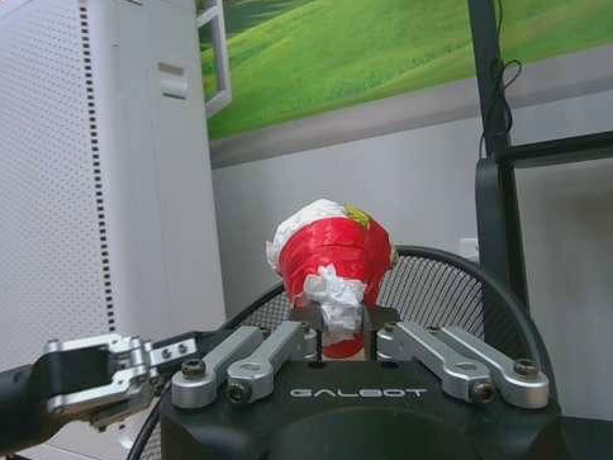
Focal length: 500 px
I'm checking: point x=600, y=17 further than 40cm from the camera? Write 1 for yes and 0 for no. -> 1
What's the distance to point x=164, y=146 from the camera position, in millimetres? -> 1018mm
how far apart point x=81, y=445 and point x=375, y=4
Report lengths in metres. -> 1.134m
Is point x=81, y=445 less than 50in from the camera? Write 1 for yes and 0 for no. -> 1
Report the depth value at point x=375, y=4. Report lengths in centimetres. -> 112.4cm
